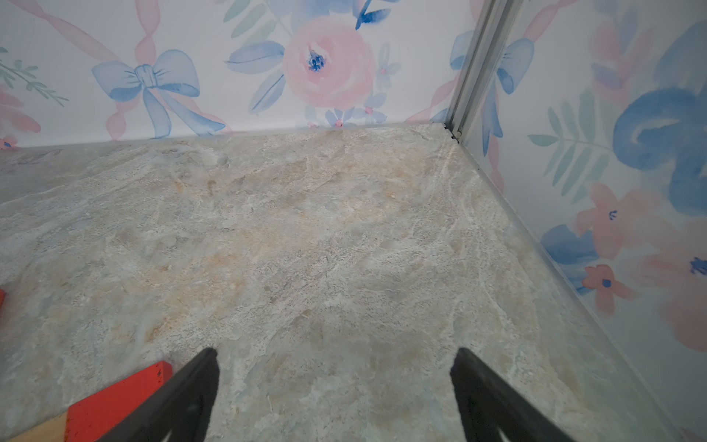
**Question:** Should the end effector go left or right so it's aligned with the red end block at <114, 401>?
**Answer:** left

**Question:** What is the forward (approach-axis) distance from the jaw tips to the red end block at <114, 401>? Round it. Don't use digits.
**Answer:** four centimetres

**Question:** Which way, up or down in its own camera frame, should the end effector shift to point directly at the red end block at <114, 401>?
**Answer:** down

